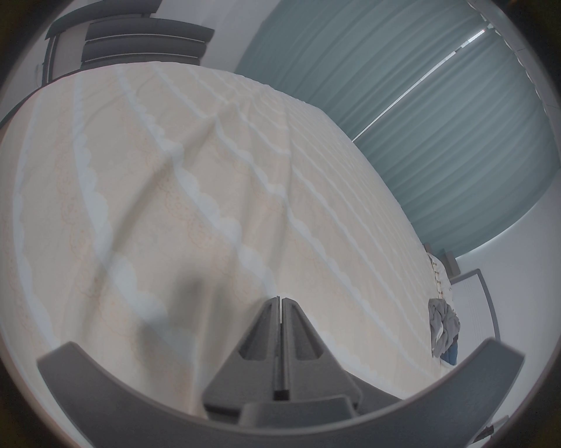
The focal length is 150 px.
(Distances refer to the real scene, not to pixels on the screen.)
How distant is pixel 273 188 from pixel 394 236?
1.486 ft

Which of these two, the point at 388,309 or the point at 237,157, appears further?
the point at 388,309

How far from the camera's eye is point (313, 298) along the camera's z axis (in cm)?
13.4

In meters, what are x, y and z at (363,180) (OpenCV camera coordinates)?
(0.286, -0.148, 0.469)

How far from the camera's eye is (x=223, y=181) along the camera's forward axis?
13.5 centimetres

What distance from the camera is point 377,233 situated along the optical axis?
1.032 ft

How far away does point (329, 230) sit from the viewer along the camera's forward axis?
20.0 cm

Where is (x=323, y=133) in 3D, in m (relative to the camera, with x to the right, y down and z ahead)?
(0.154, -0.324, 0.478)

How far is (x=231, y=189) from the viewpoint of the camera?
0.448 ft

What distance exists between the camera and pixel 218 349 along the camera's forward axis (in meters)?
0.072

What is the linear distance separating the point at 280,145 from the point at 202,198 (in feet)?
0.549

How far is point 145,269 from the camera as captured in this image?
0.071 m

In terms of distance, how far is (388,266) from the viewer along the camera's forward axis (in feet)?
0.909

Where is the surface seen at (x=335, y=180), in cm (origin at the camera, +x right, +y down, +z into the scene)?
(11.9, -9.3, 30.3)

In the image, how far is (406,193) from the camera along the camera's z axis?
1.128 meters

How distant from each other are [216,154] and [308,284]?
163 millimetres

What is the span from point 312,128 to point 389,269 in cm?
45.2

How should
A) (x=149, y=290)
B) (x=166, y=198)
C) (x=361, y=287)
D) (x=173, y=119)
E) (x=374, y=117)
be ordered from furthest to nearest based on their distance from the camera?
(x=374, y=117) → (x=361, y=287) → (x=173, y=119) → (x=166, y=198) → (x=149, y=290)

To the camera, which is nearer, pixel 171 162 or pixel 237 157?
pixel 171 162

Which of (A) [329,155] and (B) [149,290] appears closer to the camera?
(B) [149,290]

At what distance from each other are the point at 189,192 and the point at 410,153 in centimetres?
157.5

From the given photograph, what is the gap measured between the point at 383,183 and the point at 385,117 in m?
0.648

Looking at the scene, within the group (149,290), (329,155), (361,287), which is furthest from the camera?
(329,155)
